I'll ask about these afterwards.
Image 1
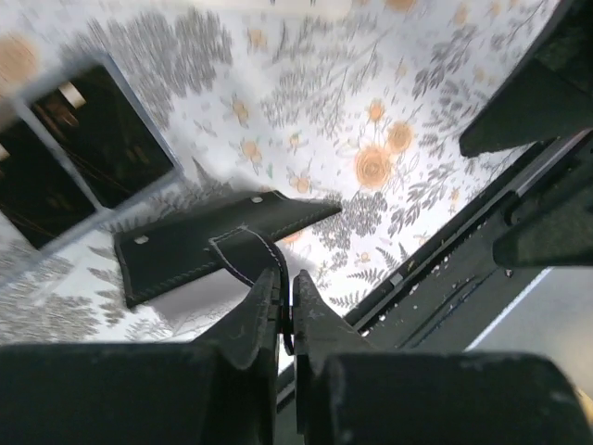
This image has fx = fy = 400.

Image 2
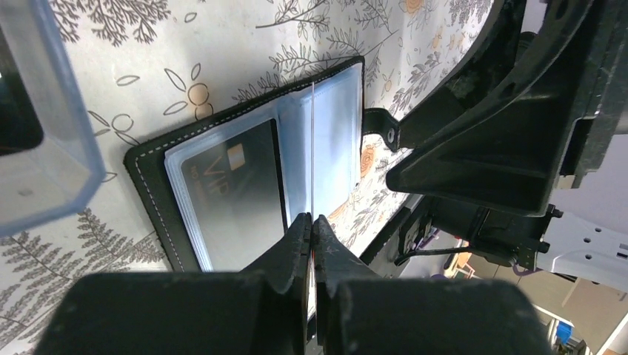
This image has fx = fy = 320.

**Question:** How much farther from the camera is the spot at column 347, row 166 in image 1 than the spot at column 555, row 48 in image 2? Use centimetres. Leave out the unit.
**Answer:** 27.0

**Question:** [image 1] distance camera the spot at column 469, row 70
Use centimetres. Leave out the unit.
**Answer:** 42.5

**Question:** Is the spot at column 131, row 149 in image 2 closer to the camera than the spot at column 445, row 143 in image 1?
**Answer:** Yes.

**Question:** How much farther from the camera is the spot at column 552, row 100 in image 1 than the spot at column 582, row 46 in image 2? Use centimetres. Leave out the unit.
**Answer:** 7.9

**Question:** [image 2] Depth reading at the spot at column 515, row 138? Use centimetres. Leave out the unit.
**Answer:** 15.4

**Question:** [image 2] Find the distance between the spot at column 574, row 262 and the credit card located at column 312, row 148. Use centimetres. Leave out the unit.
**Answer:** 33.9

